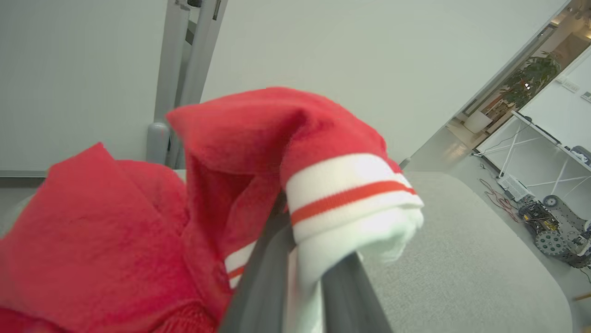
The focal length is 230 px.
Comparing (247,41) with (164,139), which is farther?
(164,139)

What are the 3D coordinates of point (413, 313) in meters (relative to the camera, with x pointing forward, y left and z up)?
(0.261, -0.139, -0.173)

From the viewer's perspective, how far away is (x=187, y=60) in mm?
416

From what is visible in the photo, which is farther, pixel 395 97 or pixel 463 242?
pixel 395 97

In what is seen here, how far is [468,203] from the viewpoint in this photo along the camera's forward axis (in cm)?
63.3

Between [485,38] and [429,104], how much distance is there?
0.245m

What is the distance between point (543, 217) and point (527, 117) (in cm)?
127.5

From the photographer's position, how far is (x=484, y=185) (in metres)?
2.320

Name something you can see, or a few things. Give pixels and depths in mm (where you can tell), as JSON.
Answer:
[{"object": "wheeled cart", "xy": [553, 236]}, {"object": "seat", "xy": [461, 240], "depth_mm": 448}]

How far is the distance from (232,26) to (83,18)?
0.720ft

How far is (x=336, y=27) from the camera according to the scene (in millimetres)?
473

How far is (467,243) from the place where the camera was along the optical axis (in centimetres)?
44.7

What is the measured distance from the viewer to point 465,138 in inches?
140.13

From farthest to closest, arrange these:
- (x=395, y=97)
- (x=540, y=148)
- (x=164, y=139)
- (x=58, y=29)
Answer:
(x=540, y=148) > (x=395, y=97) > (x=164, y=139) > (x=58, y=29)

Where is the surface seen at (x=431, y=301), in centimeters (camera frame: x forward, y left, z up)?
(28.7, -17.8, -17.6)

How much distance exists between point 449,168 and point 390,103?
1947mm

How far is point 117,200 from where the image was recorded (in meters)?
0.121

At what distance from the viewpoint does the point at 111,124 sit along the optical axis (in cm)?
44.1
